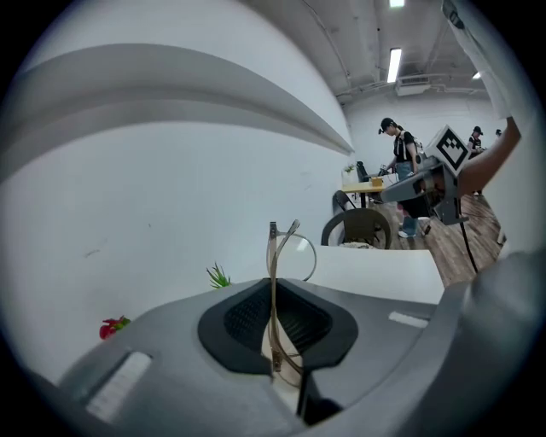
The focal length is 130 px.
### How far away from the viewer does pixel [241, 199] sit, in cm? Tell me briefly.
Roughly 48.8 cm.

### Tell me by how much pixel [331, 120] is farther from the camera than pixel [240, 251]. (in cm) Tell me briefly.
Around 70.7 cm deeper.

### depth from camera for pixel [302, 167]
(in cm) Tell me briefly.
Depth: 88.2 cm.

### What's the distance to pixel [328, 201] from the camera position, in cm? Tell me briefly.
Roughly 126.5 cm from the viewpoint.

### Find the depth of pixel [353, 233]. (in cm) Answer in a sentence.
It's 106.7 cm away.

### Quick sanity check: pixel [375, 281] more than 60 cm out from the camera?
No

